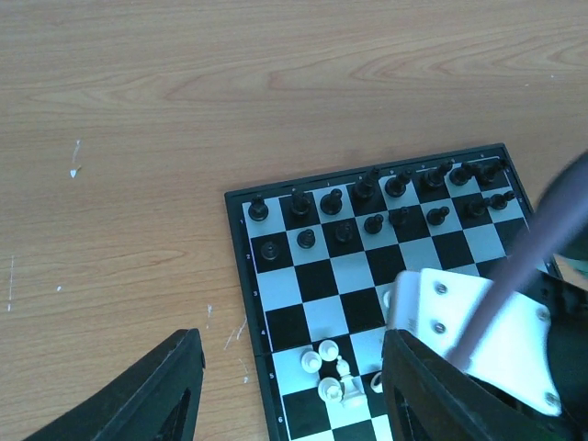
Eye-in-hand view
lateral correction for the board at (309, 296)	right
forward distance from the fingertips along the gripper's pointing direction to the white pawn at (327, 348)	14.2 cm
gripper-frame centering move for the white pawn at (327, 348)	right: 2.7 cm and down: 13.7 cm
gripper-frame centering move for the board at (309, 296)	right: 1.3 cm and down: 11.0 cm
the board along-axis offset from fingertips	17.3 cm
